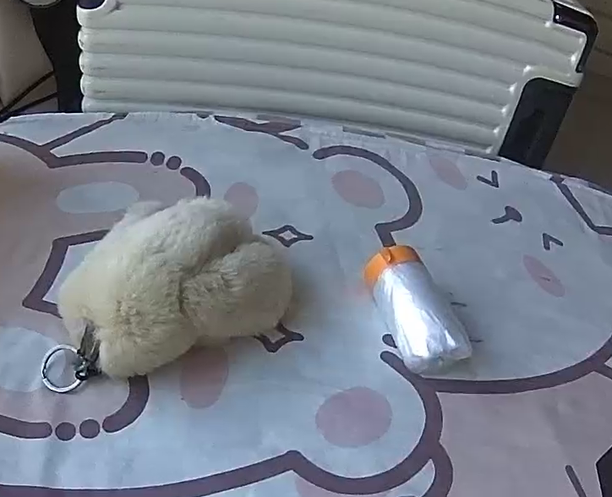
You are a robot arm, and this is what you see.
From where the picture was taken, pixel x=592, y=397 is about 422 mm away.
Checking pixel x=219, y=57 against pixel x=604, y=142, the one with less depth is pixel x=219, y=57.
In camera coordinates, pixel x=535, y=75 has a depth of 573 mm.
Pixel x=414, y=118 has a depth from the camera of 604 mm.
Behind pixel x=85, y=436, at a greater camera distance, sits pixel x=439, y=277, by 152 mm.
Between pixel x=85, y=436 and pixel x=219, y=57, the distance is 360 mm.
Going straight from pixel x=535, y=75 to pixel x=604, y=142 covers 710 mm.
